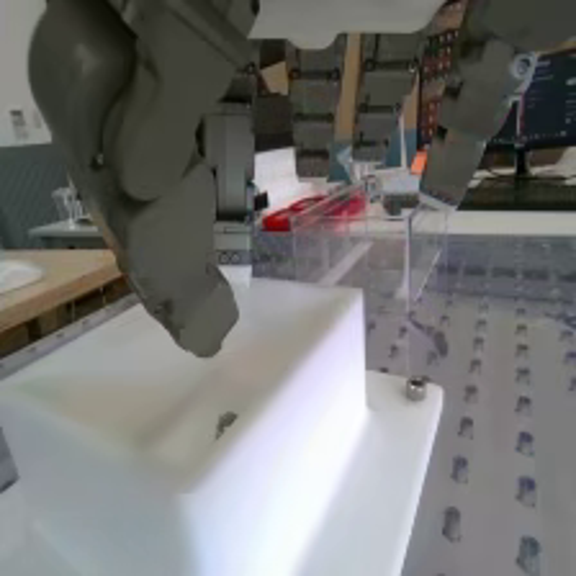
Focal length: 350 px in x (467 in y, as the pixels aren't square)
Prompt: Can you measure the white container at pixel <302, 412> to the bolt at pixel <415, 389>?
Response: about 9.1 centimetres

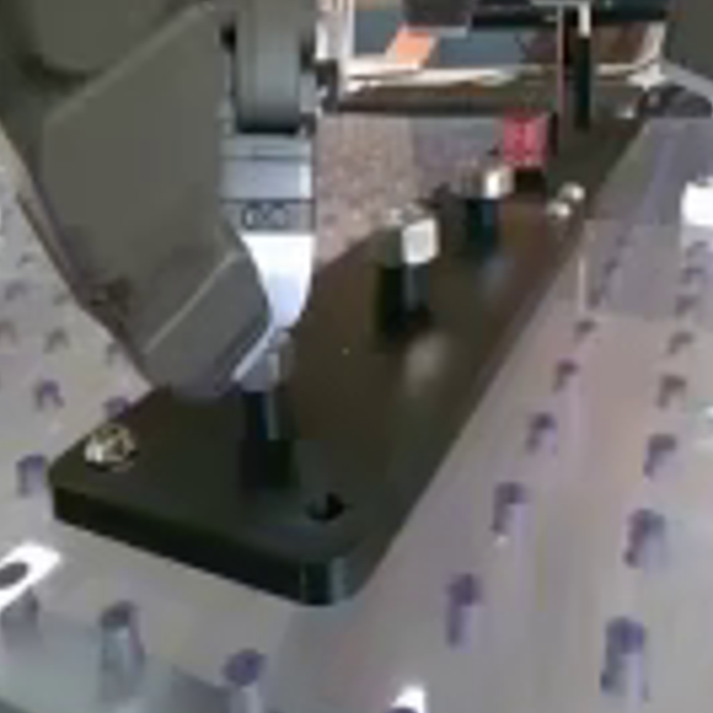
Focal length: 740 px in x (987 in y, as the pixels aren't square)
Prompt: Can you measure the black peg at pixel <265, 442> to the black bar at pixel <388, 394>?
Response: about 2.9 centimetres

